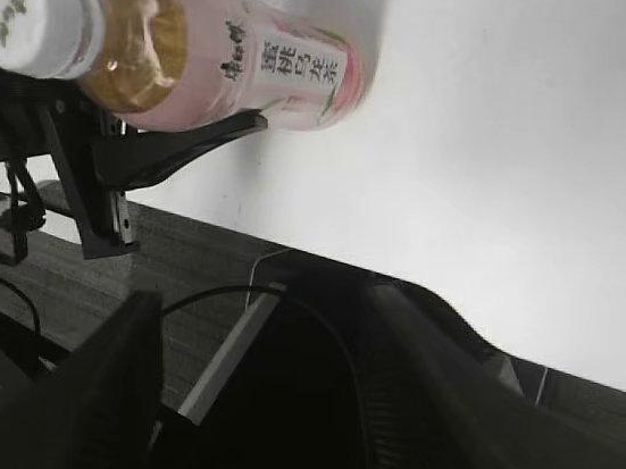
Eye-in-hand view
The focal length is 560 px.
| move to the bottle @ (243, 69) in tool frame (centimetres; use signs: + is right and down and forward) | [+0, -4, +10] |
